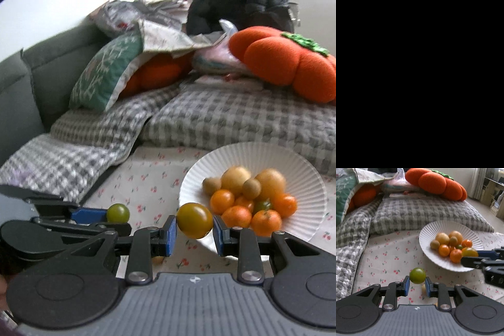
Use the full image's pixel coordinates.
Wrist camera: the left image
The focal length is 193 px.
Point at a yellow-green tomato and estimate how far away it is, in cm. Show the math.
Pixel: (194, 219)
Edge pixels: (181, 206), (208, 233)
Size in pixels = √((208 − 181)² + (233 − 206)²) = 38 px
Actual size ≈ 2.8 cm
Distance = focal length × actual size ÷ size in pixels = 193 × 2.8 ÷ 38 = 14.2 cm
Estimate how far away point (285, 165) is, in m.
0.291
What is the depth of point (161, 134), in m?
0.416
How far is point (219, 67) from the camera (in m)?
0.505
